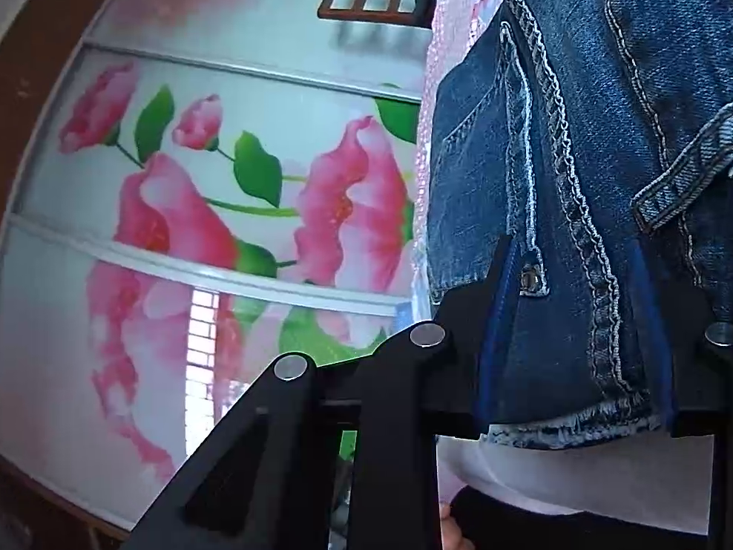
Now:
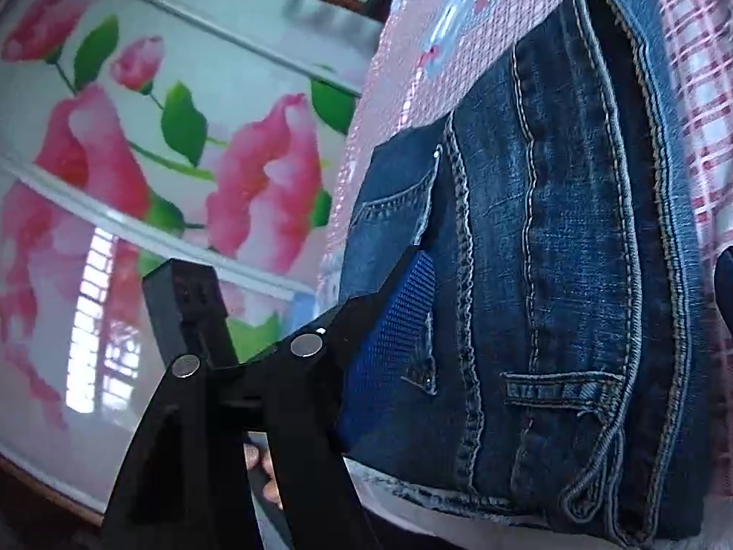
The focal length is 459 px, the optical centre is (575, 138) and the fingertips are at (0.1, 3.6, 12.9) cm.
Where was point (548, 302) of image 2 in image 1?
[654, 63]
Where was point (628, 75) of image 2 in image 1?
out of view
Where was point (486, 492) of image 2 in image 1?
[643, 378]
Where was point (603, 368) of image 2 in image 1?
out of view
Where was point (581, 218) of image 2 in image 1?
out of view
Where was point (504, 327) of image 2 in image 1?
[618, 142]
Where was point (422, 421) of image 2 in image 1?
[544, 330]
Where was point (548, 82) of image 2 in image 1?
out of view
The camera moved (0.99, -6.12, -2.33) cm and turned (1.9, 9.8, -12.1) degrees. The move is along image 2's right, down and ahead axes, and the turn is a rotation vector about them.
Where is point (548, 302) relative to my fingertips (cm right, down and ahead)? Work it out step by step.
Match in image 1: (654, 63)
Lens distortion: small
Without the rotation = (654, 63) rotated by (-1.9, -9.8, 12.1) degrees = (587, 89)
Parallax in y = 89 - 302 = -213 px
Pixels from centre = 89 - 138 = -49 px
Depth = (focal length * move down - pixels from centre * move ahead) / parallax = (459 * (-6.12) - (-49) * (-2.33)) / (-213) = (-2809.08 - 114.17) / (-213) = -2923.25 / (-213) = 13.7 cm
Right of the camera: about -0.8 cm
Down from the camera: about 5.1 cm
From the fingertips = (right, down, depth) - fingertips = (-0.8, 5.1, 13.7) - (0.1, 3.6, 12.9) = (-0.9, 1.5, 0.8) cm
If I closed now, would that point be between the fingertips? maybe
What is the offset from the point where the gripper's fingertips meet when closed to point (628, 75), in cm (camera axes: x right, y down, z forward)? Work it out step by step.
Match in image 1: out of view, so can't triangulate
Depth by eye: about 12.9 cm
Right of the camera = (x - centre x) * depth / focal length = (628 - 575) * 12.9 / 459 = 1.5 cm
Down from the camera = (y - centre y) * depth / focal length = (75 - 138) * 12.9 / 459 = -1.8 cm
From the fingertips = (right, down, depth) - fingertips = (1.5, -1.8, 12.9) - (0.1, 3.6, 12.9) = (1.4, -5.4, 0.0) cm
If I closed now, would that point be between the fingertips? no
